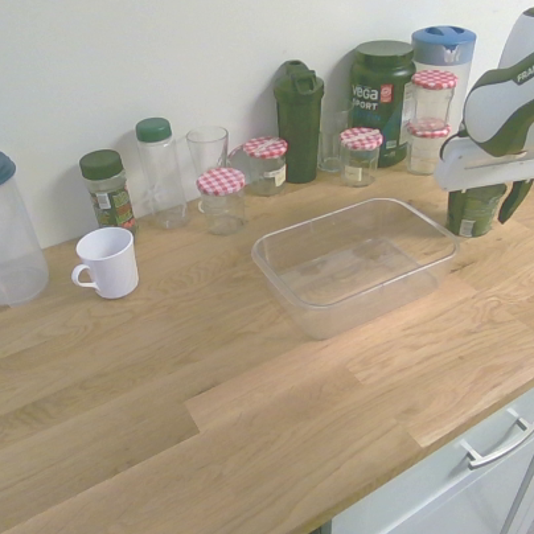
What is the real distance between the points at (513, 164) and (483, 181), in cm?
4.8
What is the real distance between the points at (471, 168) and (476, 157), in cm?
1.8
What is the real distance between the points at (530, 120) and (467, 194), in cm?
26.3
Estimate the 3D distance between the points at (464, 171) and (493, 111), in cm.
19.3
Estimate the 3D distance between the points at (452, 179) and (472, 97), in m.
0.182
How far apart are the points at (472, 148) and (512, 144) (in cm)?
15.5
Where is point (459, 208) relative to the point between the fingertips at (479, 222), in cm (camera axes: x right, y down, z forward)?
-5.2, -2.0, -4.8
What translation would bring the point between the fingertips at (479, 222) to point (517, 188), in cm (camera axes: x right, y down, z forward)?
3.8, -5.1, -5.3
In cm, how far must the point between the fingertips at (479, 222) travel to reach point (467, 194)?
9.0
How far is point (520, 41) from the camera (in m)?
0.629
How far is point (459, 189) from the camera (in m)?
0.787
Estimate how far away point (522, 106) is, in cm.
53.3
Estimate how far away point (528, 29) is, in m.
0.616
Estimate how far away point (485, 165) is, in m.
0.754
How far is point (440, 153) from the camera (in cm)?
74.3
